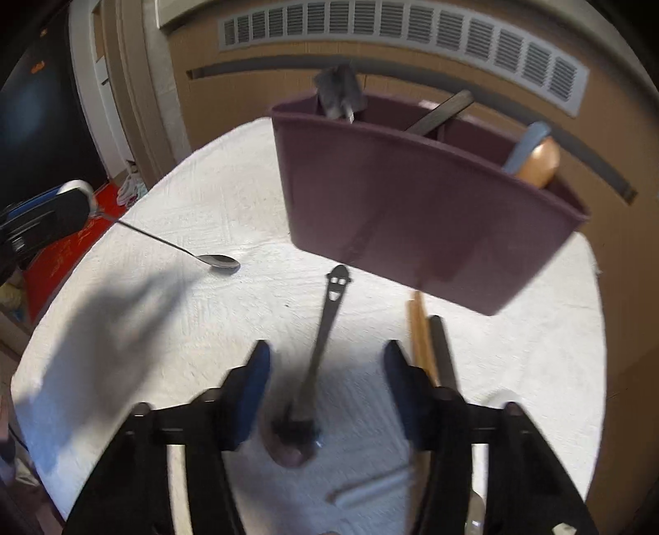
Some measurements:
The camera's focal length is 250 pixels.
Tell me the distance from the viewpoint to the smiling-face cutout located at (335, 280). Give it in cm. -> 18 cm.
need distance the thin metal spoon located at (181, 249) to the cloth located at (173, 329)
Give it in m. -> Estimated: 0.08 m.
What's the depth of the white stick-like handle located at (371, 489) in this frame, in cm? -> I'd estimate 10 cm.
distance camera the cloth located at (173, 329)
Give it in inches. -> The camera is 6 in from the cloth located at (173, 329).
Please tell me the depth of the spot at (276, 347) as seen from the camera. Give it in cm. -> That's 15 cm.
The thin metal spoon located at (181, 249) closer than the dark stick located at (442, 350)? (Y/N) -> N.
